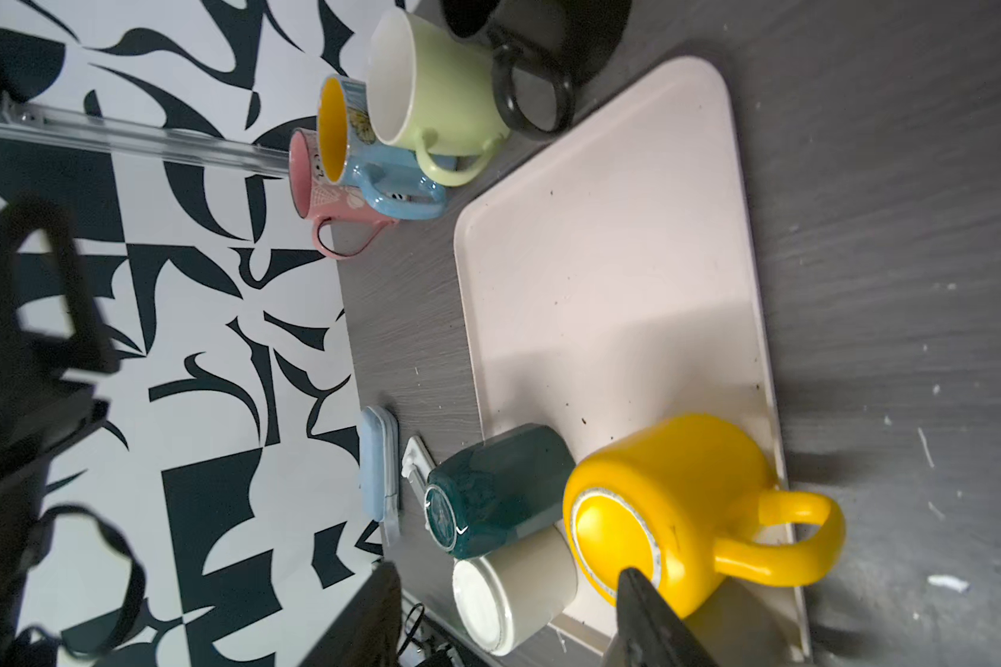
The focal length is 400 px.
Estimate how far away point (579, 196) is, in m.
0.30
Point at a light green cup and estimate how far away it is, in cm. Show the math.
Pixel: (432, 109)
Endpoints: (368, 72), (506, 136)
Size in pixels = √((506 - 368)² + (136 - 72)²) = 152 px
Actual size ≈ 12.0 cm
Distance = focal length × actual size / size in pixels = 400 × 12.0 / 152 = 31.6 cm
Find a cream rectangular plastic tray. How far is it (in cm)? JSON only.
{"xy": [606, 258], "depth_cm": 29.0}
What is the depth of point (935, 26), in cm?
16.2
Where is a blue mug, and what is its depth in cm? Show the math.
Pixel: (364, 164)
Endpoints: (320, 99), (413, 219)
Size in pixels = √((413 - 320)² + (219 - 99)²) = 152 px
Actual size ≈ 14.2 cm
Distance = focal length × actual size / size in pixels = 400 × 14.2 / 152 = 37.4 cm
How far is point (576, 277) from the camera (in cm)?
31.4
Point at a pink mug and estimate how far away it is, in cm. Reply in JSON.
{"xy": [325, 201], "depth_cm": 43.8}
